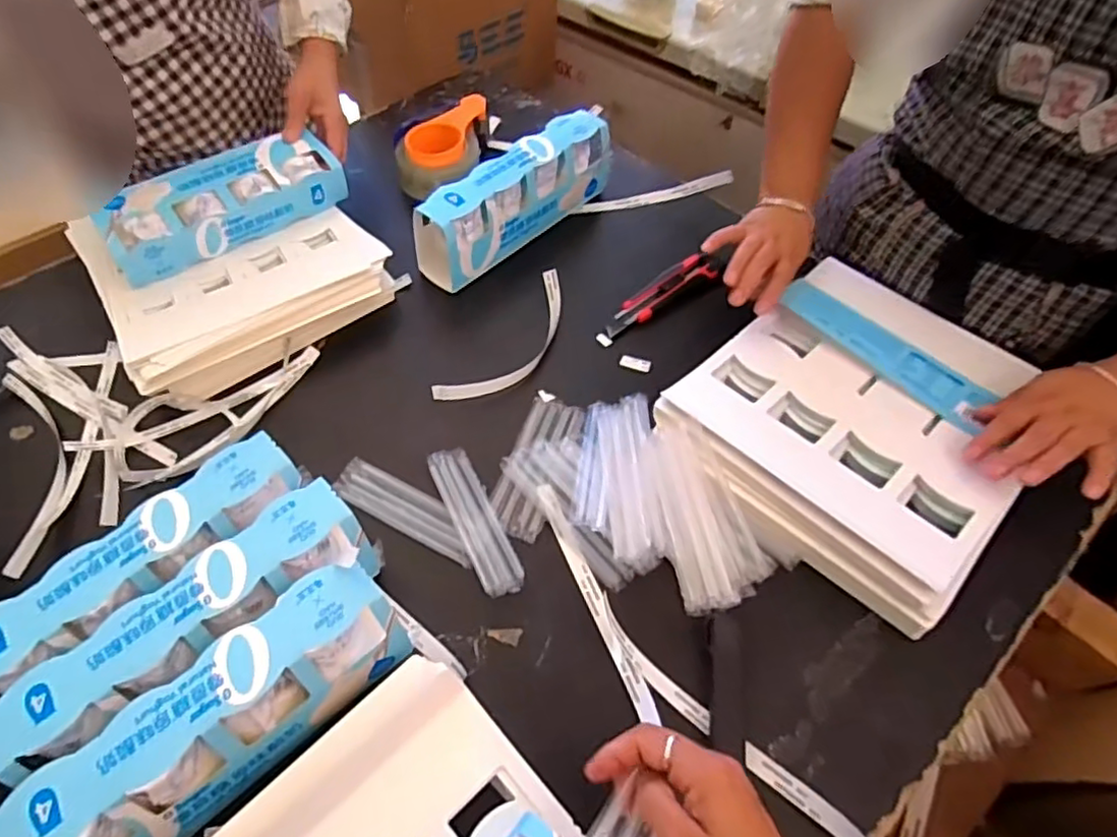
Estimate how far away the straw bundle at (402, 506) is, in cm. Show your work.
Edge pixels: (334, 484), (469, 559)
Physical span ≈ 14.3 cm
Span in pixels = √((469 - 334)² + (559 - 484)²) = 154 px
Focal length ≈ 650 px
Distance from the camera = focal length × physical span / span in pixels = 650 × 14.3 / 154 = 60.4 cm
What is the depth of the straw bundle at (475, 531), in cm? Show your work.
Edge pixels: (440, 451), (509, 594)
Physical span ≈ 14.4 cm
Span in pixels = √((509 - 440)² + (594 - 451)²) = 159 px
Distance from the camera = focal length × physical span / span in pixels = 650 × 14.4 / 159 = 58.9 cm
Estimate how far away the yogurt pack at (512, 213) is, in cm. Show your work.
Edge pixels: (417, 262), (608, 128)
Physical span ≈ 28.0 cm
Span in pixels = √((608 - 417)² + (262 - 128)²) = 233 px
Distance from the camera = focal length × physical span / span in pixels = 650 × 28.0 / 233 = 78.1 cm
